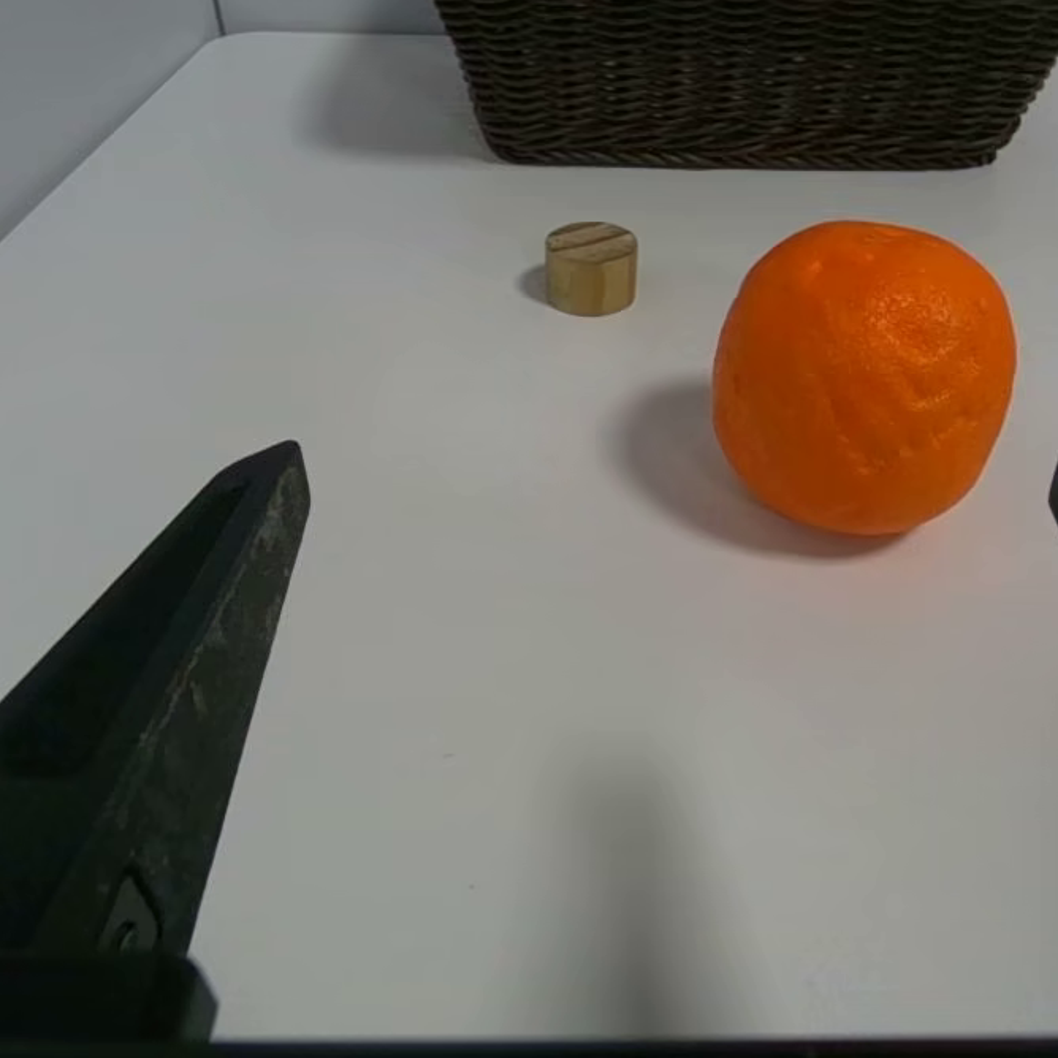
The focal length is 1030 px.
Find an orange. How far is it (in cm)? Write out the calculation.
Pixel: (865, 377)
Opposite edges: (811, 528), (911, 228)
Size in pixels = √((911 - 811)² + (528 - 228)²) = 316 px
Actual size ≈ 7.6 cm
Depth = focal length · actual size / size in pixels = 1030 · 7.6 / 316 = 24.8 cm
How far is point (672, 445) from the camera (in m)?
0.30
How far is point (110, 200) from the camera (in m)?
0.43
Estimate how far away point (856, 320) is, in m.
0.23
